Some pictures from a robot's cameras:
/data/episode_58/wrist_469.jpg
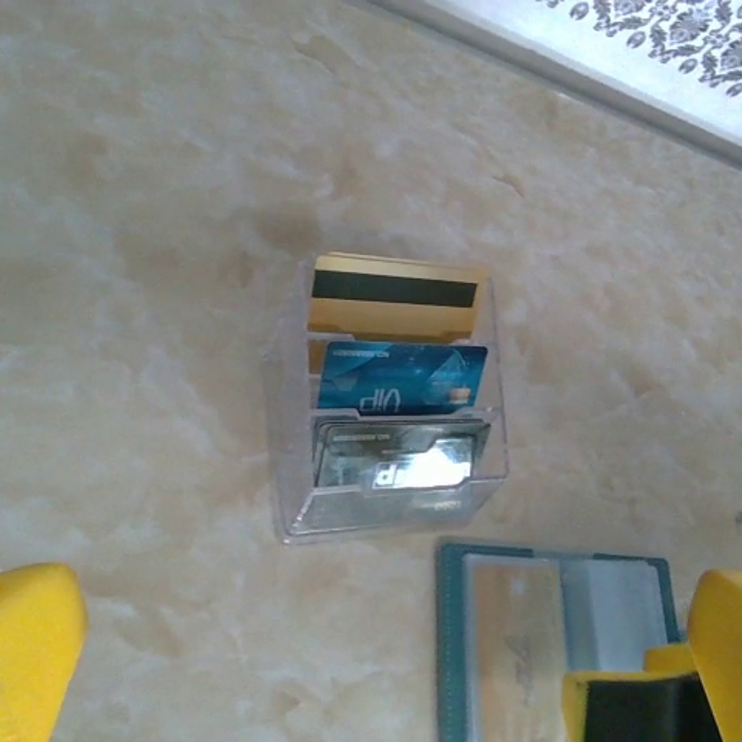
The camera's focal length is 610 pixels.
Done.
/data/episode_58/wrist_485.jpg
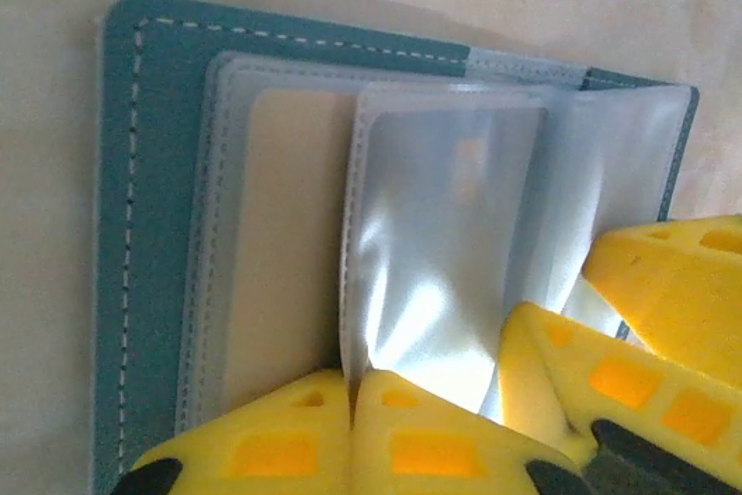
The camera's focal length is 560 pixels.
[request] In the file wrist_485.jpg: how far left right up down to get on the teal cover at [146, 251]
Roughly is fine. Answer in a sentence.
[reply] In the wrist camera view, aligning the jaws with the teal cover at [146, 251] takes a move of 0.03 m left and 0.04 m up.
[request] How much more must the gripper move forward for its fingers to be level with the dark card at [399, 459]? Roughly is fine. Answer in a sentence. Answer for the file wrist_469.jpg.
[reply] The forward offset of the dark card at [399, 459] from the gripper's fingertips along the approach axis is 0.17 m.
